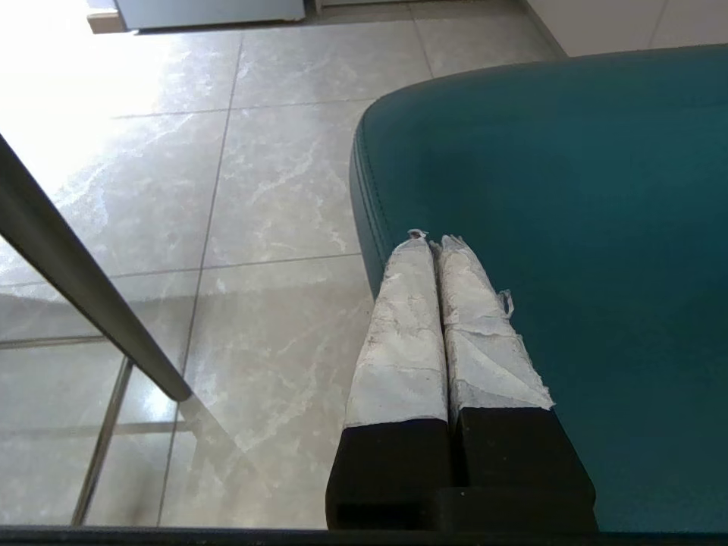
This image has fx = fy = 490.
estimated depth of the point at 224,221: 1107 mm.
greater camera distance (the point at 673,112, the point at 247,509): The point at 247,509.
camera range to the point at 250,368: 862 mm.
